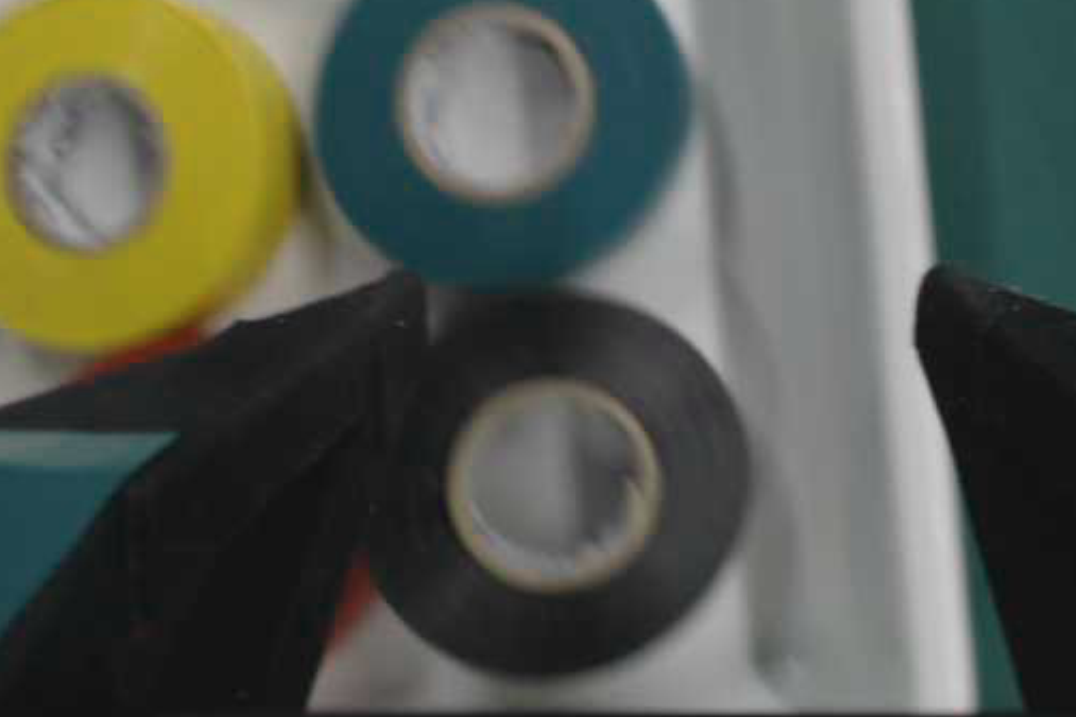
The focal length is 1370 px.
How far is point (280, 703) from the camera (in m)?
0.126
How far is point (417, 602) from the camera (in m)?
0.239
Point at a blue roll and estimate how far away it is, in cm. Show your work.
Location: (456, 237)
Edge pixels: (318, 107), (688, 107)
Apparent size = 688 - 318 = 370 px
Actual size ≈ 7.1 cm
Depth = focal length · actual size / apparent size = 1370 · 7.1 / 370 = 26.3 cm
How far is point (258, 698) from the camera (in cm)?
12.4
